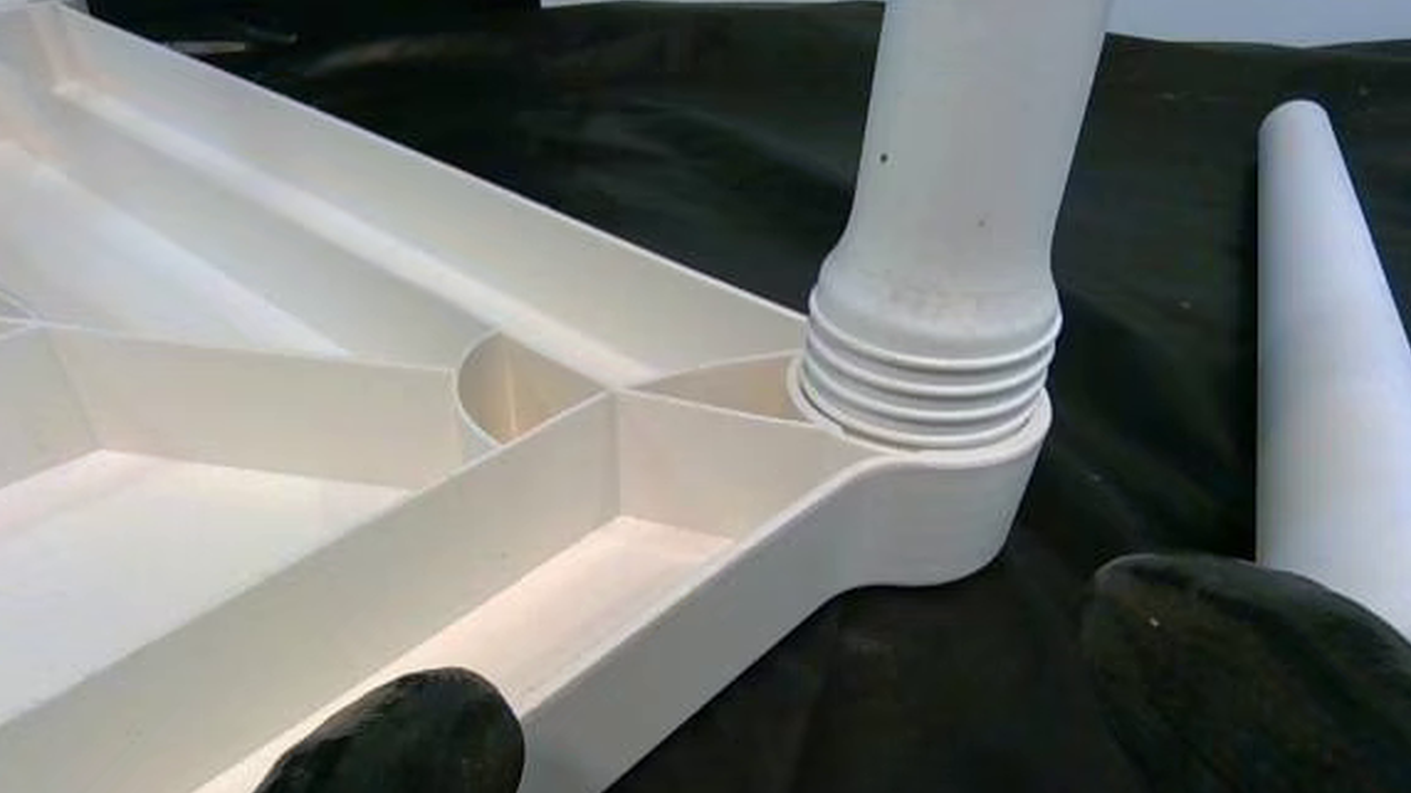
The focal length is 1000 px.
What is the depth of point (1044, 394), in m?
0.19
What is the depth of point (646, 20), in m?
0.48
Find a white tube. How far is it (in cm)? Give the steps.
Pixel: (932, 310)
Edges: (862, 173), (1056, 208)
Size in the image = sqrt((1056 - 862)^2 + (208 - 173)^2) = 197 px
Actual size: about 3.3 cm
Distance from the camera = focal length * actual size / size in the image = 1000 * 3.3 / 197 = 16.8 cm
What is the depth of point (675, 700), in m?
0.15
